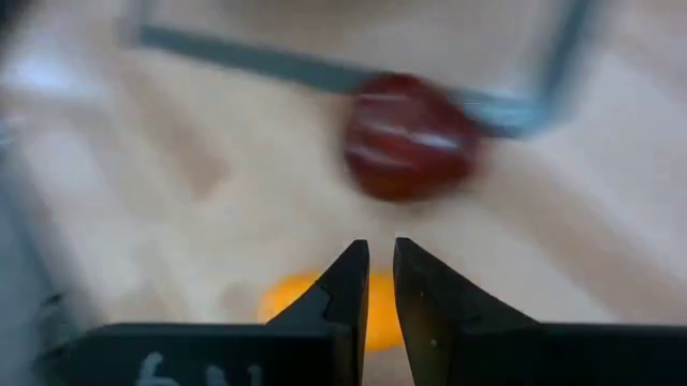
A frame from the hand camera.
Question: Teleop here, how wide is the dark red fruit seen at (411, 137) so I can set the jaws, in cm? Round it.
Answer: 7

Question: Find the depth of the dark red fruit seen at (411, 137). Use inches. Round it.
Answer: 7

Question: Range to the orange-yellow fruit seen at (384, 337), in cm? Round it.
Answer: 20

